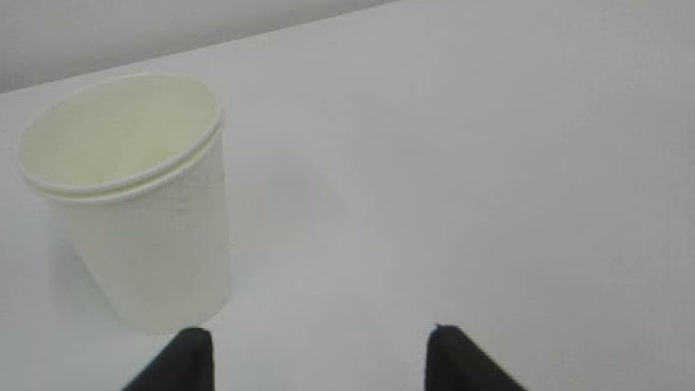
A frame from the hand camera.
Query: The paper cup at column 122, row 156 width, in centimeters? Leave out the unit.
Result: 5.5
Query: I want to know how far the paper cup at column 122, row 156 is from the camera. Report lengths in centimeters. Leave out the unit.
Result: 23.3
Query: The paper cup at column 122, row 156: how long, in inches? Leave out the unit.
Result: 3.7
